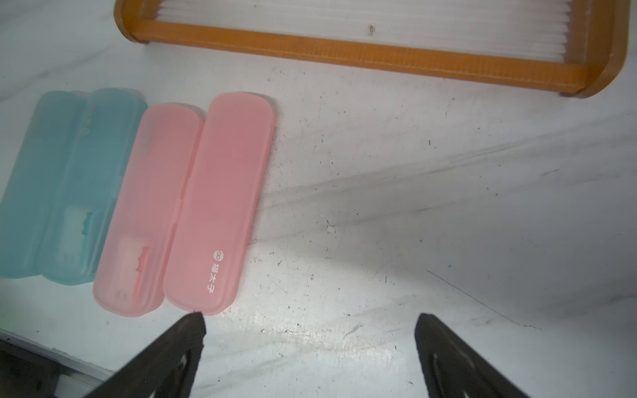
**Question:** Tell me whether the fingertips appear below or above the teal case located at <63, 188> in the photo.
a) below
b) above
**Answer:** a

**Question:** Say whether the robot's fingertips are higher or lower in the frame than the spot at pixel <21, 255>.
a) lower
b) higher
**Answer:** a

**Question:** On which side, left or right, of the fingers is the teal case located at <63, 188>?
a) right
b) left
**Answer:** b

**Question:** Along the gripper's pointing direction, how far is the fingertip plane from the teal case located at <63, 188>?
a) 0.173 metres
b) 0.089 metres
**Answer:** a

